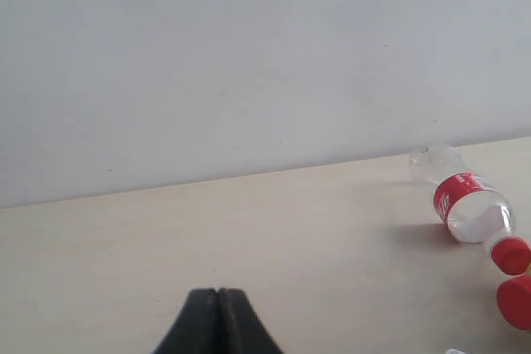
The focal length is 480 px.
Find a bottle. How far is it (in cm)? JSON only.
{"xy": [475, 212], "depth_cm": 47.8}
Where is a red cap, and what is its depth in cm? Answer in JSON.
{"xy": [509, 254], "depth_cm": 40.1}
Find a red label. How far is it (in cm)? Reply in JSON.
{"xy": [463, 184], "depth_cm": 50.4}
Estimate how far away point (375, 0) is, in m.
0.633
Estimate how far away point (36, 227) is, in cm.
61.6
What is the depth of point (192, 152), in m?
0.693
